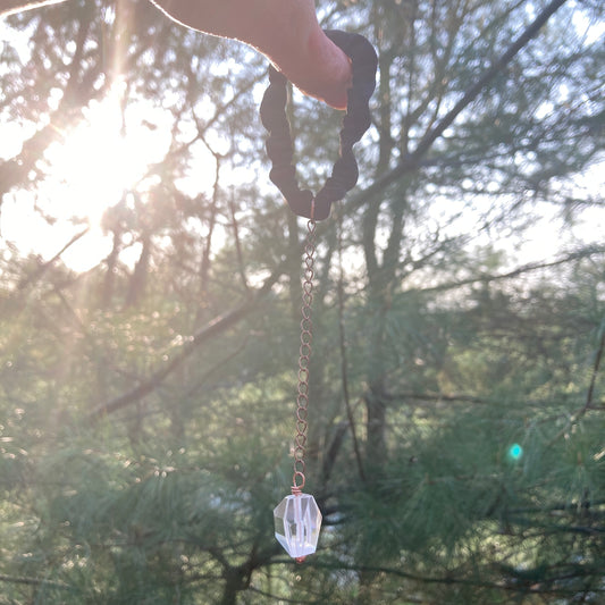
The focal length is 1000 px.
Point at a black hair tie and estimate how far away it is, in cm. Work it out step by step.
Location: (346, 132)
Edges: (292, 209), (355, 34)
Apparent span = sqrt((355 - 292)^2 + (209 - 34)^2) = 186 px
Physical span ≈ 7.7 cm
Distance = focal length * physical span / apparent span = 1000 * 7.7 / 186 = 41.4 cm
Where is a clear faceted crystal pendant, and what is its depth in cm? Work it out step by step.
Location: (297, 524)
Edges: (296, 494), (299, 561)
Apparent span = sqrt((299 - 296)^2 + (561 - 494)^2) = 67 px
Physical span ≈ 2.8 cm
Distance = focal length * physical span / apparent span = 1000 * 2.8 / 67 = 41.8 cm
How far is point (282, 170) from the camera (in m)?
0.412
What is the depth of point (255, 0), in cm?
37.0
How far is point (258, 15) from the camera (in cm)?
37.2
